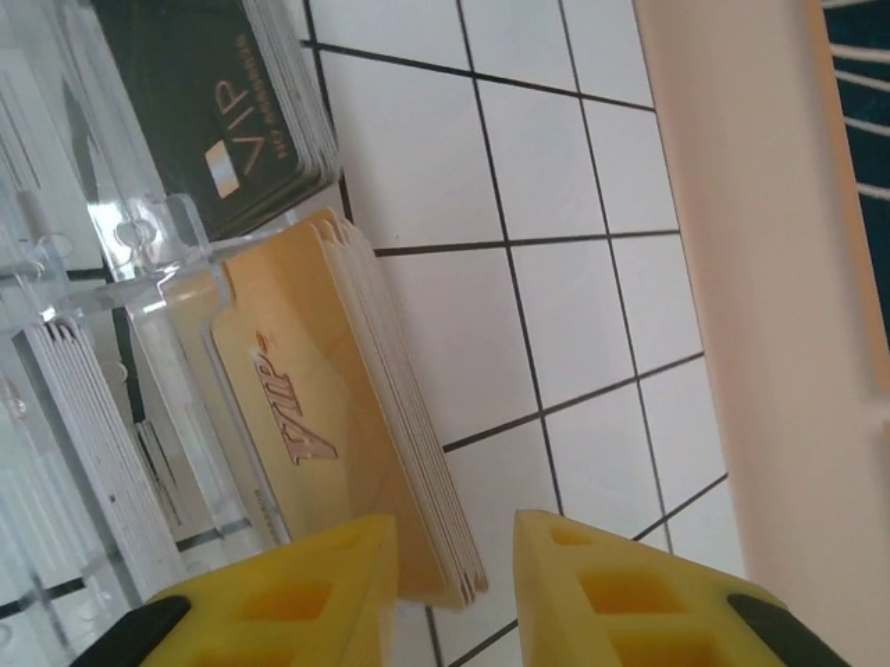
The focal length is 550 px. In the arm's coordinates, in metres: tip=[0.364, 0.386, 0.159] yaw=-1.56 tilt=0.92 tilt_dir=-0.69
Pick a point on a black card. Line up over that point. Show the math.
Black card: pixel (187, 54)
Where the gripper would land: (309, 515)
Offset right in the picture ≈ -0.040 m
Offset up in the picture ≈ 0.099 m
Picture right, in the arm's axes = (cos(yaw), sin(yaw)) = (cos(-1.56), sin(-1.56)) = (0.011, -1.000)
Picture up, in the arm's axes = (-sin(yaw), cos(yaw)) = (1.000, 0.011)
Move = offset right × picture right + offset up × picture up = -0.040 × (0.011, -1.000) + 0.099 × (1.000, 0.011) = (0.099, 0.041) m
Goal = tip + move = (0.364, 0.386) + (0.099, 0.041) = (0.463, 0.427) m
Length of the move = √(0.099² + 0.041²) = 0.107 m
Lined up before moving (within 0.02 m)? 0.107 ≥ 0.02, so no
